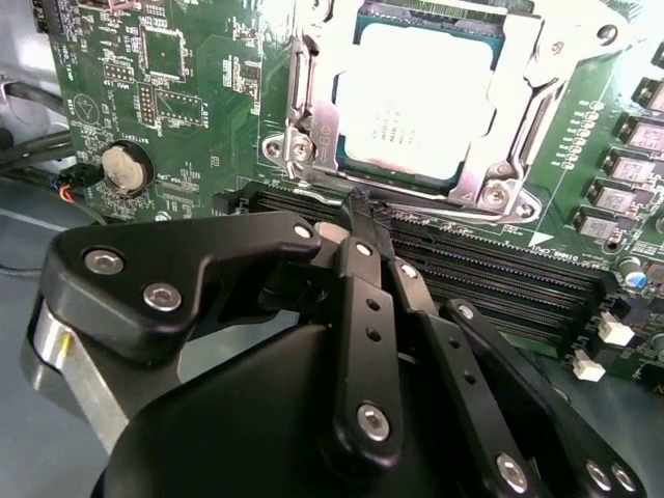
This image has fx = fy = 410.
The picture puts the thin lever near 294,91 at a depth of 13.8 cm.
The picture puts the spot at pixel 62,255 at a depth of 6.7 cm.
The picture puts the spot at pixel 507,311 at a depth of 16.4 cm.
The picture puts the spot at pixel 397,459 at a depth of 6.0 cm.
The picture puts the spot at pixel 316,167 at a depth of 15.0 cm.
